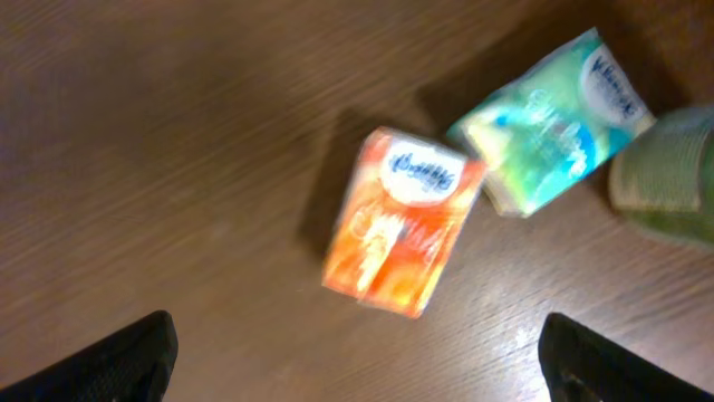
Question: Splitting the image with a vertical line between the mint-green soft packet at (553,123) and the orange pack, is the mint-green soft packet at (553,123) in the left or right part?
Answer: Right

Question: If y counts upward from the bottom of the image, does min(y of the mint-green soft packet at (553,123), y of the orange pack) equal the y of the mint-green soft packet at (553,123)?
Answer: No

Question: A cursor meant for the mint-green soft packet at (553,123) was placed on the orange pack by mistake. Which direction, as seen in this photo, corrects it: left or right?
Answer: Right

